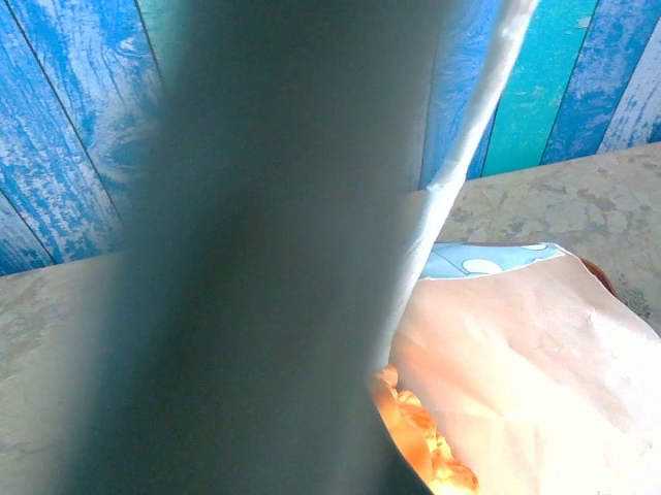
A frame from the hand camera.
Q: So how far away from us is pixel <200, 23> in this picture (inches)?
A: It's roughly 14.3 inches from the lens.
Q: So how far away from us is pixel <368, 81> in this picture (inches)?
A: It's roughly 11.3 inches from the lens.
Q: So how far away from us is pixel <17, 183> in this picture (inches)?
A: It's roughly 16.3 inches from the lens.
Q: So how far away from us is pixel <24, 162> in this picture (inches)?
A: It's roughly 15.8 inches from the lens.
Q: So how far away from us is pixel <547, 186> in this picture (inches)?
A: It's roughly 21.0 inches from the lens.
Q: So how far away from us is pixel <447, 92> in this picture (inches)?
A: It's roughly 18.6 inches from the lens.
